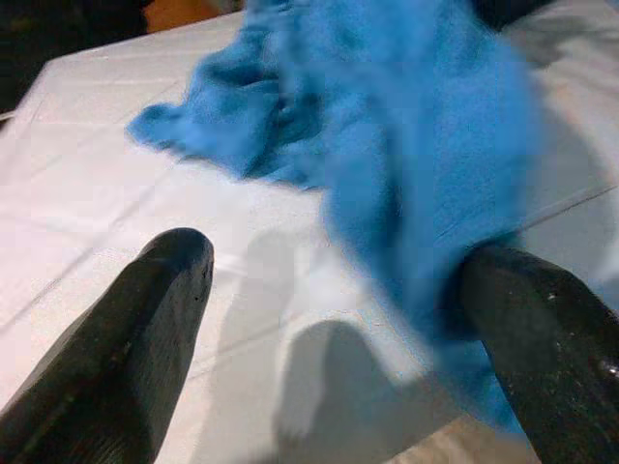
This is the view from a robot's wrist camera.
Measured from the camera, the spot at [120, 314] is 6.3 cm away.
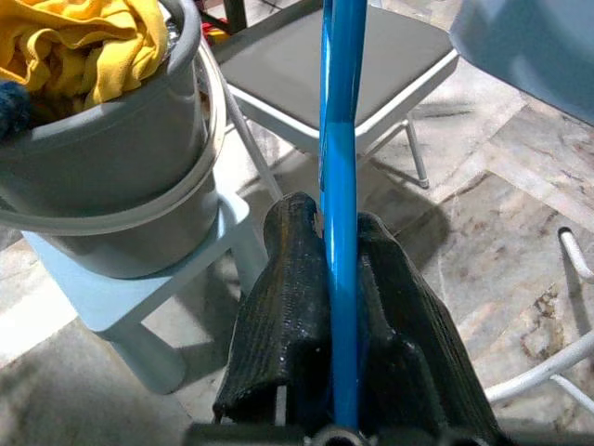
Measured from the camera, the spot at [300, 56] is 66.9 cm away.
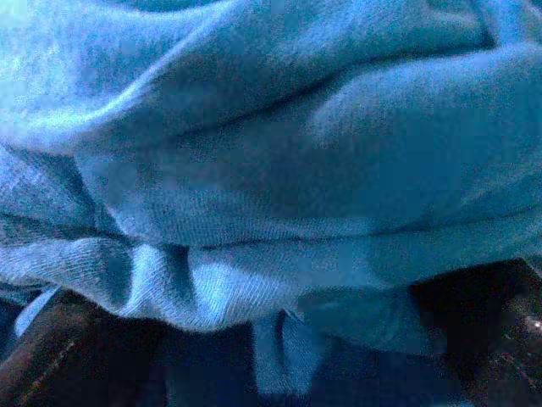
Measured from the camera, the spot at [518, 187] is 6.1 cm away.
